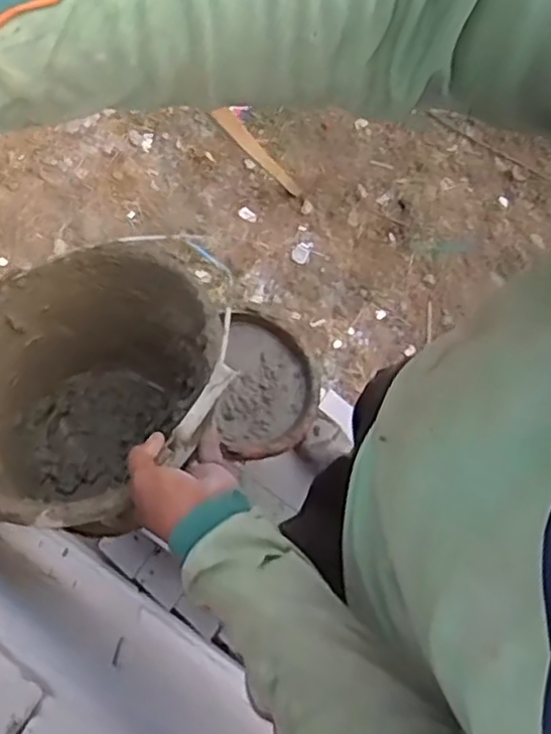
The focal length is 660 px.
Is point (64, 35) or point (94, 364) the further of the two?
point (94, 364)

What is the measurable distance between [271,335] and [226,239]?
1217 mm

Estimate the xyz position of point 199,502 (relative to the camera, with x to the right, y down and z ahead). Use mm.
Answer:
(-61, 96, 541)

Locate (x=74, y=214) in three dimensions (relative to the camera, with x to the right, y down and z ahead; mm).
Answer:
(-749, -563, 2308)

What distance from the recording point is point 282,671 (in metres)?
0.472

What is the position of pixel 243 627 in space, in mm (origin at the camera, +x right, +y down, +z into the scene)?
(-26, 164, 496)

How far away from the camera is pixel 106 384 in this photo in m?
0.846

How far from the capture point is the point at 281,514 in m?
1.400

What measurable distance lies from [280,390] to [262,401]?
3.9 cm

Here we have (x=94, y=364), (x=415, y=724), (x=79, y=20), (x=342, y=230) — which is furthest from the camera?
(x=342, y=230)

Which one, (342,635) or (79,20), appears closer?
(79,20)

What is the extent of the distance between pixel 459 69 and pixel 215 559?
378 mm

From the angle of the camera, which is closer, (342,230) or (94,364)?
(94,364)

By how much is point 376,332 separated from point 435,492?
2112 mm

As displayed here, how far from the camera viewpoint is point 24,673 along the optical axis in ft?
1.618

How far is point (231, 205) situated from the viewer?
8.005 feet

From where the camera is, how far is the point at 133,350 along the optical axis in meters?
0.850

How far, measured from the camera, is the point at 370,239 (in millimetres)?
2575

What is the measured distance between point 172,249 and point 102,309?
1656 millimetres

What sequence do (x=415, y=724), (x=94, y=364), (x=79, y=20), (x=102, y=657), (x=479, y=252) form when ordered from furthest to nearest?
(x=479, y=252)
(x=94, y=364)
(x=102, y=657)
(x=415, y=724)
(x=79, y=20)

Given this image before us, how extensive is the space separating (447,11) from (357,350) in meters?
2.228

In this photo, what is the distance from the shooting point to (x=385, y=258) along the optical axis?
2570mm

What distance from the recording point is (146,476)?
570 mm
